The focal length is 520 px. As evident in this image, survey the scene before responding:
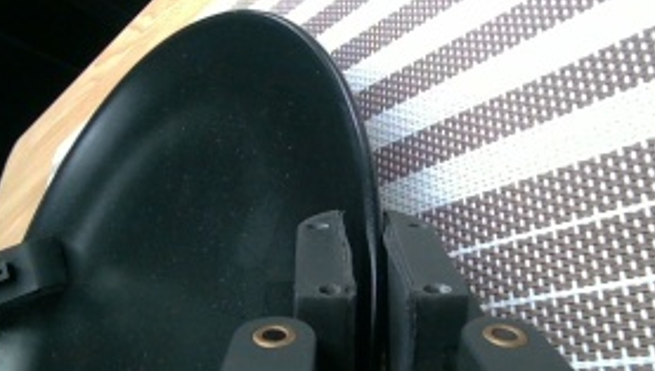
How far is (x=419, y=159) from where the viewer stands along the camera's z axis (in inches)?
5.19

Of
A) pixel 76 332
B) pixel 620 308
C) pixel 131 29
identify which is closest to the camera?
pixel 620 308

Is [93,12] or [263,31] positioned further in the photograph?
[93,12]

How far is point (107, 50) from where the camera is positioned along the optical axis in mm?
387

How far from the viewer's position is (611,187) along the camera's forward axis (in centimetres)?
9.6

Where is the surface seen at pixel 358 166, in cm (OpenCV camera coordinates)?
(0.6, -0.3, 9.8)

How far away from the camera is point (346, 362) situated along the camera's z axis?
0.242ft

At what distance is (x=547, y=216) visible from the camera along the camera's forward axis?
0.103 metres

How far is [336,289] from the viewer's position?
7.4cm

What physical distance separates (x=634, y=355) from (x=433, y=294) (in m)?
0.040

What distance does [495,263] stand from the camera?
107 mm

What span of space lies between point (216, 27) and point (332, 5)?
4.2cm

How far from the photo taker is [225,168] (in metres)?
0.177

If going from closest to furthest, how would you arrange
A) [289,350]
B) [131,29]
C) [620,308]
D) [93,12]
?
[289,350] → [620,308] → [131,29] → [93,12]

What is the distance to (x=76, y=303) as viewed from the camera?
213 mm

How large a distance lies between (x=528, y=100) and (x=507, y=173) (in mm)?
17

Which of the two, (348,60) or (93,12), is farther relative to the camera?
(93,12)

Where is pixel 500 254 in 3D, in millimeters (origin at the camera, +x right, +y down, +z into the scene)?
(36, 14, 107)

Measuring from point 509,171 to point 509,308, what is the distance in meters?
0.030

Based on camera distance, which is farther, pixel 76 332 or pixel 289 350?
pixel 76 332

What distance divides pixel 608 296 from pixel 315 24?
0.455 ft

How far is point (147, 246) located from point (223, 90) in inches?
2.67

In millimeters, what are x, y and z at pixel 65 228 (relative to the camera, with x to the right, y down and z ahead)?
(-117, 19, 226)
